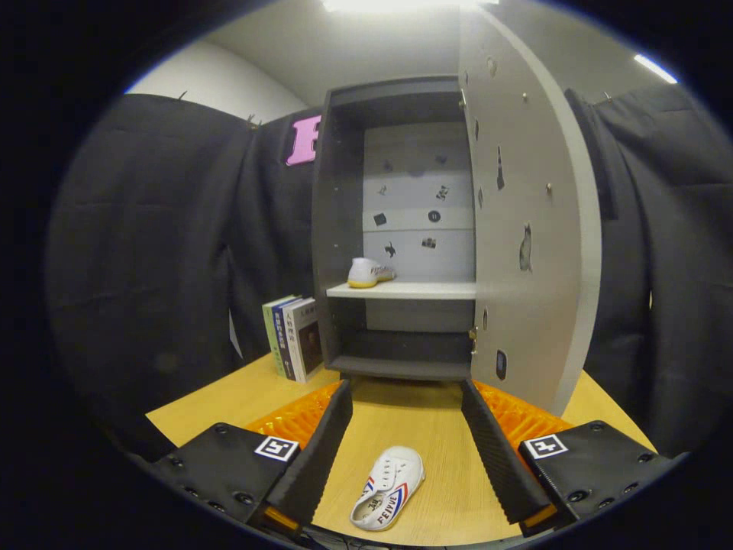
Operator: What's the depth to the pale wooden counter seen at column 405, row 428?
Robot: 40.1 centimetres.
Operator: Which sits further from the lens, the surface at column 301, row 228 or the surface at column 371, row 431?
Robot: The surface at column 301, row 228.
Operator: Which one is closer up, the surface at column 369, row 421 or the surface at column 361, row 251?
Robot: The surface at column 369, row 421.
Operator: How far is the surface at column 394, row 205 from where the picture was taken?
Robot: 73.4 centimetres.
Operator: Please verify whether the lens is less than 5.4 centimetres from the surface at column 325, row 418.
Robot: Nope.
Operator: how far apart the pale wooden counter seen at column 405, row 428 and the surface at column 361, row 251
Robot: 55.1 centimetres.
Operator: the surface at column 406, row 399 further than 24 centimetres from cam
Robot: Yep.
